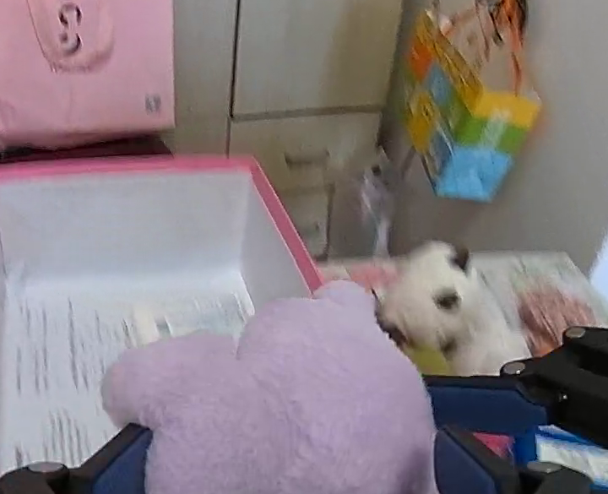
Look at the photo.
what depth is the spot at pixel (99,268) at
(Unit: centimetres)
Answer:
Roughly 48.3 centimeters.
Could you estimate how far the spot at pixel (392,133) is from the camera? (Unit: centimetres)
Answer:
Roughly 133.1 centimeters.
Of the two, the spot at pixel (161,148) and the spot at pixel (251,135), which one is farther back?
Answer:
The spot at pixel (251,135).
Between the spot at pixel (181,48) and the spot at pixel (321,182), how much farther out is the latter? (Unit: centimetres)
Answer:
Roughly 30.3 centimeters.
